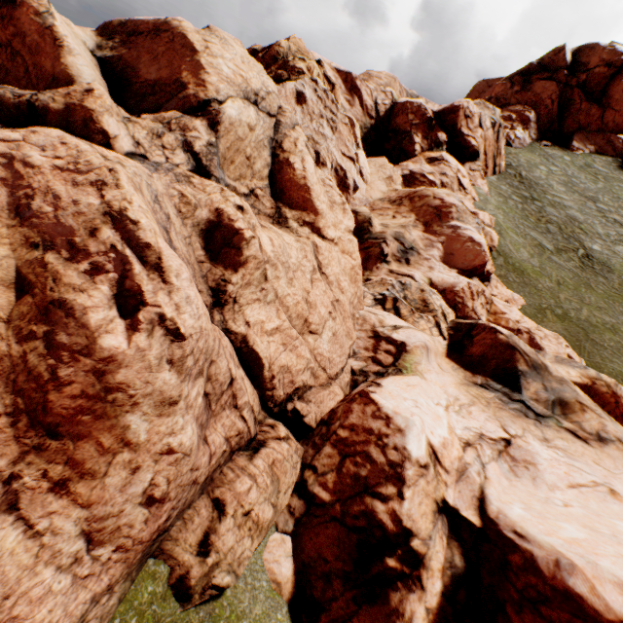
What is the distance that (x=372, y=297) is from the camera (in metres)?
11.8

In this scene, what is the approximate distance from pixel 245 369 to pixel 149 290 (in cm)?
308

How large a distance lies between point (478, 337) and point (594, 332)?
38.4 feet

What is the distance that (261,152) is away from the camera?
838 cm

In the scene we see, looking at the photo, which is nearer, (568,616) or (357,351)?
(568,616)

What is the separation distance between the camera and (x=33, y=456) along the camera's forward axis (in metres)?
3.51

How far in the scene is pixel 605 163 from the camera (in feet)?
117

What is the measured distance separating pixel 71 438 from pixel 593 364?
2115 cm

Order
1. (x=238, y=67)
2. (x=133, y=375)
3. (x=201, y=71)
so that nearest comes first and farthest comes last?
(x=133, y=375), (x=201, y=71), (x=238, y=67)

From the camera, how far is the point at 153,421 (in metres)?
4.13

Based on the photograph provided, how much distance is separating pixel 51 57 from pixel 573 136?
164 feet

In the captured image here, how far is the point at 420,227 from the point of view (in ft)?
53.0

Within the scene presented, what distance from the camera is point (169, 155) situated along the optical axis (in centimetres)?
632

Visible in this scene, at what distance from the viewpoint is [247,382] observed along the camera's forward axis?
6293 mm

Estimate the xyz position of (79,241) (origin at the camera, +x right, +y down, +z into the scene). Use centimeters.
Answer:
(-295, -88, 396)

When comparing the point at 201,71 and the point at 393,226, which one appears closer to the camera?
the point at 201,71

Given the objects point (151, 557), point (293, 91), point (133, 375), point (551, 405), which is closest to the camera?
point (133, 375)

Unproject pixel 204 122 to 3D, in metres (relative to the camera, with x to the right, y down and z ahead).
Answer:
(-2.32, -4.12, 6.77)

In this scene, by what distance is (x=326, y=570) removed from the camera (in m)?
5.41

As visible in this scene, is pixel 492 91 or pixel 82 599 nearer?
pixel 82 599

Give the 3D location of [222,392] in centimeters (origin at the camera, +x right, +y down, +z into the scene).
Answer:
(-159, 145, 555)

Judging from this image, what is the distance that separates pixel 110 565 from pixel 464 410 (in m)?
8.05

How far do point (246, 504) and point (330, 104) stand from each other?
15.6 metres
